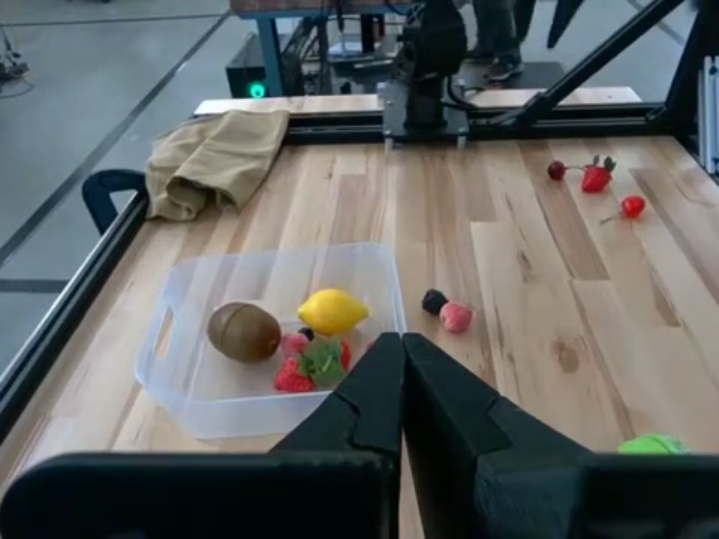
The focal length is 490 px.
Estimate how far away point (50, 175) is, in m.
2.46
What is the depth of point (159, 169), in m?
0.66
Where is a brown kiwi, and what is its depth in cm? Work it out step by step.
Pixel: (244, 330)
Opposite edges: (212, 316), (276, 348)
Span in the image = sqrt((276 - 212)**2 + (348 - 316)**2) = 72 px
True span ~ 6.3 cm
Depth = focal length * true span / span in the image = 490 * 6.3 / 72 = 42.9 cm
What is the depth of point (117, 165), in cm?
249.2
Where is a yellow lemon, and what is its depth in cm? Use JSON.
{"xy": [336, 312], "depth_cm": 42.9}
